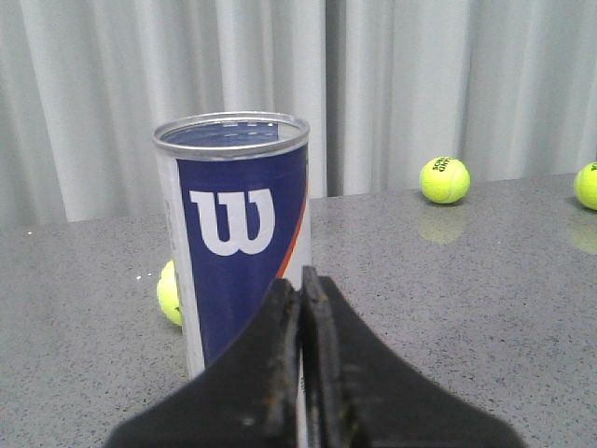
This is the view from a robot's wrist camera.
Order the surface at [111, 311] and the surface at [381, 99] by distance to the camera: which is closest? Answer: the surface at [111, 311]
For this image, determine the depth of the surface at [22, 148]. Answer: 24.2 inches
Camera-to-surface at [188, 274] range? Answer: 8.5 inches
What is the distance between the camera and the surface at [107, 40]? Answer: 23.1 inches
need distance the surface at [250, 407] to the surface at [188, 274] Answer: 6.3 inches
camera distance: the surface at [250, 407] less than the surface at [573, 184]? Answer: yes
